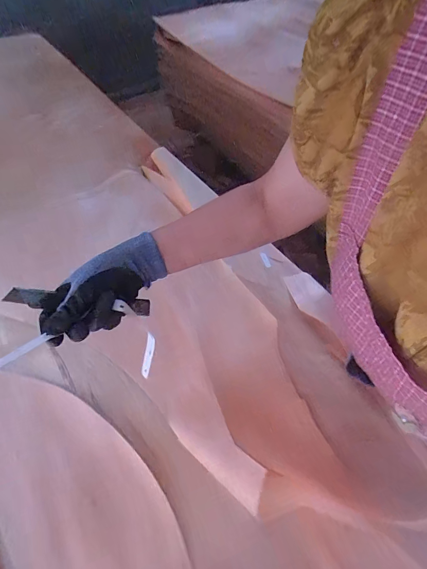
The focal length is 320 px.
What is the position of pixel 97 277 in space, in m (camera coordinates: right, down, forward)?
(-0.137, -0.008, 0.384)

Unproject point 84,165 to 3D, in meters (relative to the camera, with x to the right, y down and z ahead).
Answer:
(-0.379, -0.349, 0.950)

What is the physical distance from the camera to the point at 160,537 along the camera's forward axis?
1.312 feet

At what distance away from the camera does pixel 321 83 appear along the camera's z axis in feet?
0.806

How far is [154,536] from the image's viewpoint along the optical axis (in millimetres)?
400

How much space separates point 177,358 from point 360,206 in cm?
35.4

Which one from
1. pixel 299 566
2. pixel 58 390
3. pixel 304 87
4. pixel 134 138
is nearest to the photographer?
pixel 304 87

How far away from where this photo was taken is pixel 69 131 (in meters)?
0.864

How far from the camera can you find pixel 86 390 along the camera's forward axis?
0.492m

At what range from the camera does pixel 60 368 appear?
0.503 m

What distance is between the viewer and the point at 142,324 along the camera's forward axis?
0.507 m

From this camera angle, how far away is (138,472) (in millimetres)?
435

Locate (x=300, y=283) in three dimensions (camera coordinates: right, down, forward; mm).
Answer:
(169, -1, 628)

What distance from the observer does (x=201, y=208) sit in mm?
439

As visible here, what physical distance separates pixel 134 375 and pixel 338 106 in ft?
1.435

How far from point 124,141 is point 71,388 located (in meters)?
0.744

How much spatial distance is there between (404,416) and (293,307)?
32.7 cm

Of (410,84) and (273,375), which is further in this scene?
(273,375)

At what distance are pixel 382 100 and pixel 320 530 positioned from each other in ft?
1.630

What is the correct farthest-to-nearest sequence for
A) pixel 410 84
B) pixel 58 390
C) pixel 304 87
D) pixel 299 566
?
pixel 58 390
pixel 299 566
pixel 304 87
pixel 410 84

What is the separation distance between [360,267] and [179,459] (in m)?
0.356

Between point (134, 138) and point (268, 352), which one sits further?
point (134, 138)

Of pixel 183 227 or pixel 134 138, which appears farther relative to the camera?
pixel 134 138
